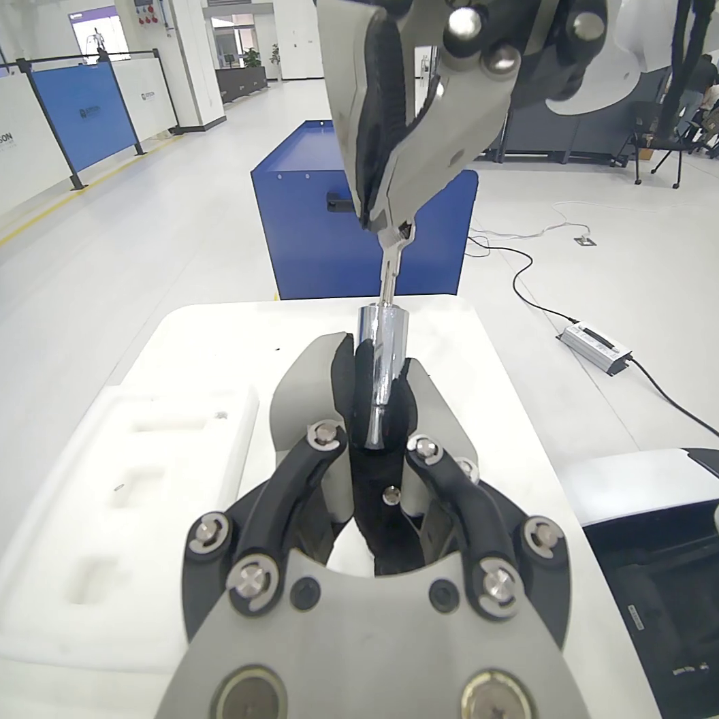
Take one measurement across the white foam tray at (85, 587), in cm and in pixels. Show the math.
Physical size ≈ 28.4 cm
Edge pixels: (68, 666), (158, 395)
Size in pixels = √((158 − 68)² + (666 − 395)²) = 286 px
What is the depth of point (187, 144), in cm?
456.8
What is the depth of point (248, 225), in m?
2.399
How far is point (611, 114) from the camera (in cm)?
340.0
